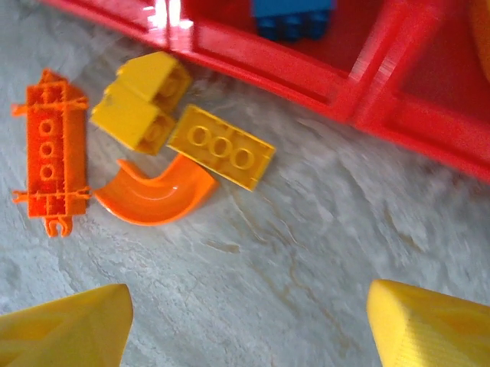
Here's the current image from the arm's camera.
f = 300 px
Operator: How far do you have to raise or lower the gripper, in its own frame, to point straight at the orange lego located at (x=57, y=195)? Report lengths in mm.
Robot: 24 down
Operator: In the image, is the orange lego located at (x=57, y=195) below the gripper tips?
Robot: no
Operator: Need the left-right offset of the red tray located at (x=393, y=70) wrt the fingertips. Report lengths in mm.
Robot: 70 to the right
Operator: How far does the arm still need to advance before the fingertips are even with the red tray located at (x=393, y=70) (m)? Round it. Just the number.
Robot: 0.08
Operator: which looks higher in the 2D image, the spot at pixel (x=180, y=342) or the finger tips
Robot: the finger tips
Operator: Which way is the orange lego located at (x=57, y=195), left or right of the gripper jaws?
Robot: left
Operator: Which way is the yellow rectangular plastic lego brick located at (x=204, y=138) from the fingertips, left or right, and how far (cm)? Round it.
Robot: 3 to the left
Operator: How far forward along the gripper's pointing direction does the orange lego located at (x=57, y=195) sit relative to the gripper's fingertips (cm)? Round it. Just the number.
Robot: 12
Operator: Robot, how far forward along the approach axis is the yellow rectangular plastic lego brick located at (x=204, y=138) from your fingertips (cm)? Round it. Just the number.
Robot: 12
